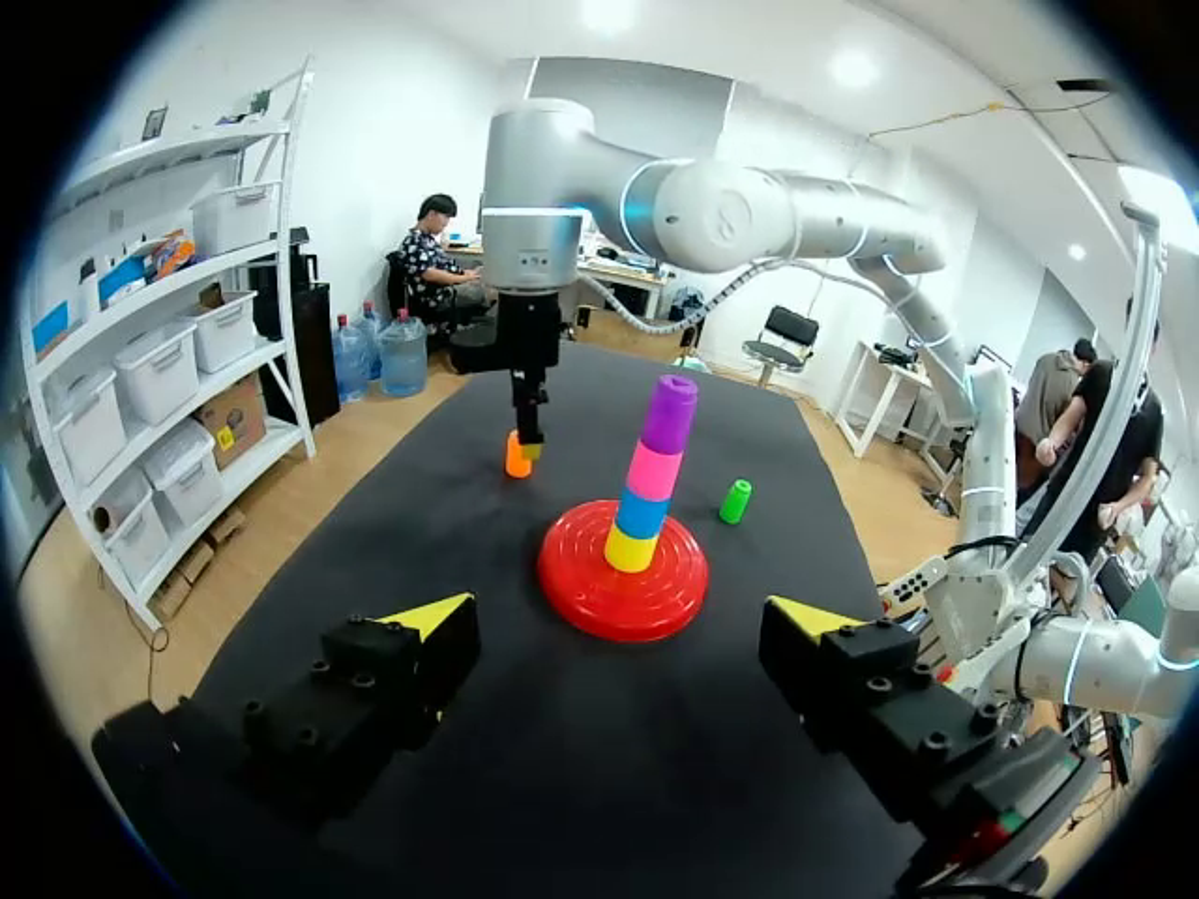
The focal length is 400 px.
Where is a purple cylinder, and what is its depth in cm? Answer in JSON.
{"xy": [677, 394], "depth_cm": 27.5}
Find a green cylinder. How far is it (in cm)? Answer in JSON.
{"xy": [735, 504], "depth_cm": 47.5}
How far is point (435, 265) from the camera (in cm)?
184.3
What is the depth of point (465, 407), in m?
0.61
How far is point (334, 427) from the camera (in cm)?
153.9
